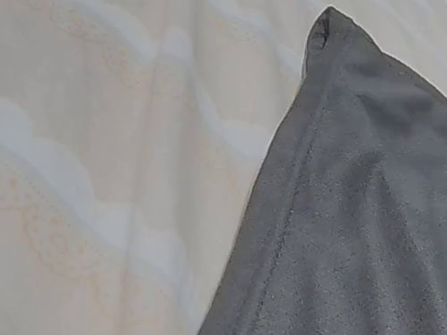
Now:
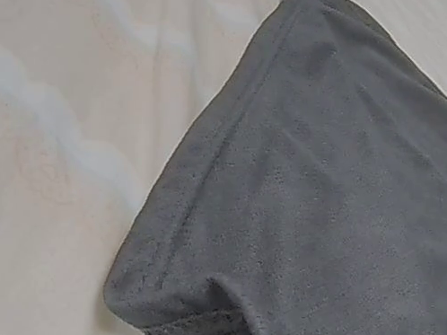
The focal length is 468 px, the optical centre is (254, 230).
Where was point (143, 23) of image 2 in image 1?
[107, 203]
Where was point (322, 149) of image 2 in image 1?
out of view
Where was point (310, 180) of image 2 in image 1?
out of view
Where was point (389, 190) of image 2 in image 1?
out of view
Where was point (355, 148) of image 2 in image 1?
out of view
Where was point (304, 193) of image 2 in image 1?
out of view
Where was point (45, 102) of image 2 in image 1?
out of view
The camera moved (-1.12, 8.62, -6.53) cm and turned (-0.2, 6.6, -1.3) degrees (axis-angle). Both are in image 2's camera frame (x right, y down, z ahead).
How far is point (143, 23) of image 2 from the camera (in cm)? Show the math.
Same point in image 1: (107, 203)
Lens distortion: too large to triangulate
Estimated depth ≈ 20.5 cm
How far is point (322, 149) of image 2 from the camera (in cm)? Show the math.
Same point in image 1: out of view, so can't triangulate
Estimated depth ≈ 22.6 cm
